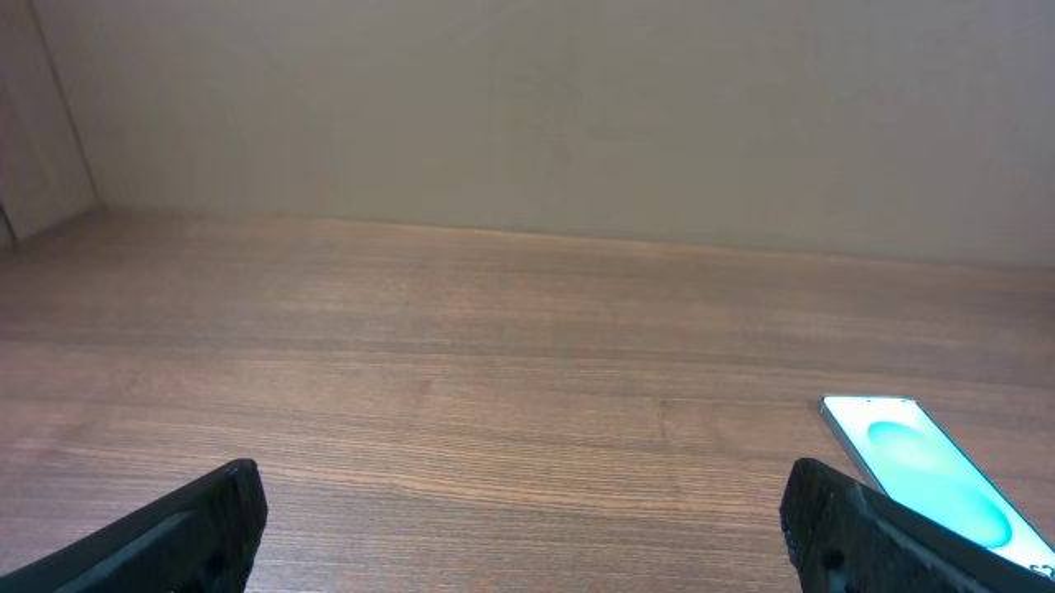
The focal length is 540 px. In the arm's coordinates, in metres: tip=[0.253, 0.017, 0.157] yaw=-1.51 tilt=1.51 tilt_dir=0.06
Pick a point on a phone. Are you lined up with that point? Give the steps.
Phone: pixel (899, 445)
Going straight down, the gripper lands: below the picture
Offset right in the picture ≈ 0.250 m
Offset up in the picture ≈ 0.185 m
Picture right, in the arm's axes = (cos(yaw), sin(yaw)) = (cos(-1.51), sin(-1.51)) = (0.061, -0.998)
Picture up, in the arm's axes = (-sin(yaw), cos(yaw)) = (0.998, 0.061)
Move = offset right × picture right + offset up × picture up = 0.250 × (0.061, -0.998) + 0.185 × (0.998, 0.061) = (0.200, -0.238) m
New position = tip + move = (0.253, 0.017) + (0.200, -0.238) = (0.453, -0.221) m
Distance to move = √(0.200² + (-0.238)²) = 0.311 m
Lined up (within 0.02 m)? 0.311 ≥ 0.02, so no
